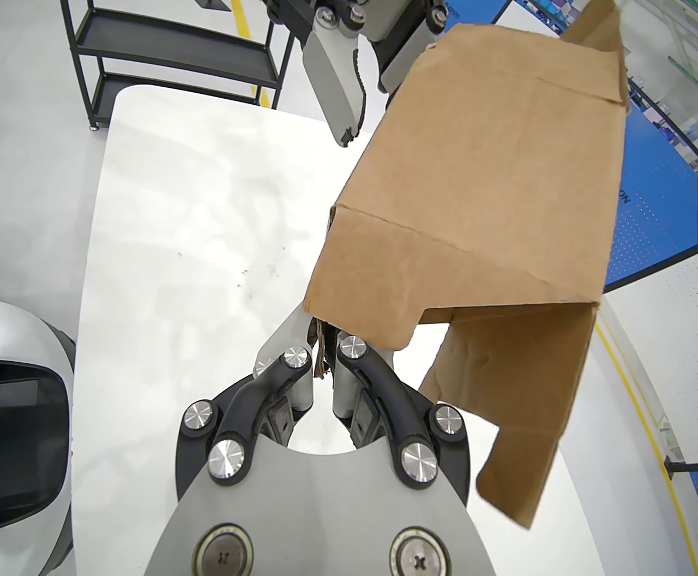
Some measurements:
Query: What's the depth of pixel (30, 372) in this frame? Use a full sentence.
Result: Pixel (30, 372) lies at roughly 46.4 cm from the camera.
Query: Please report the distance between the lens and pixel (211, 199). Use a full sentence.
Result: The camera sees pixel (211, 199) at a depth of 35.1 cm.
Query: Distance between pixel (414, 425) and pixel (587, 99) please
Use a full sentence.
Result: The distance separating pixel (414, 425) and pixel (587, 99) is roughly 14.8 cm.
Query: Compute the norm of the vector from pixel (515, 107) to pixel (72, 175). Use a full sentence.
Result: distance from pixel (515, 107) to pixel (72, 175) is roughly 138.1 cm
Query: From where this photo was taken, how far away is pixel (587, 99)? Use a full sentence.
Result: The picture puts pixel (587, 99) at a depth of 9.6 cm.
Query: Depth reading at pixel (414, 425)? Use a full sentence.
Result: In this image, the depth of pixel (414, 425) is roughly 6.5 cm.
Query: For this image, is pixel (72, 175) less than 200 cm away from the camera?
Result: Yes.
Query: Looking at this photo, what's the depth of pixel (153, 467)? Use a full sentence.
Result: The camera is separated from pixel (153, 467) by 21.7 cm.
